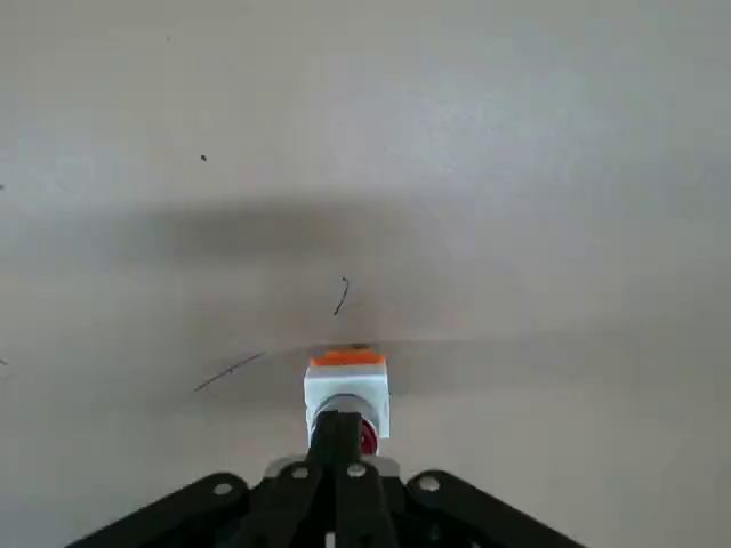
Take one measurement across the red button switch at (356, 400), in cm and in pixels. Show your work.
Actual size ≈ 3.6 cm
Edges: (305, 400), (388, 400)
Size in the image = 388 - 305 = 83 px
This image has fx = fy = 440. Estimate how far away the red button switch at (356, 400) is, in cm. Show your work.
Distance = focal length · actual size / size in the image = 440 · 3.6 / 83 = 19.1 cm
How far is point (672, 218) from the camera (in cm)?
22.4
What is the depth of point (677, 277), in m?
0.23
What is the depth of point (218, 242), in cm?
22.6
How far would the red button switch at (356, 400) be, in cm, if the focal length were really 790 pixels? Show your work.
Distance = focal length · actual size / size in the image = 790 · 3.6 / 83 = 34.3 cm
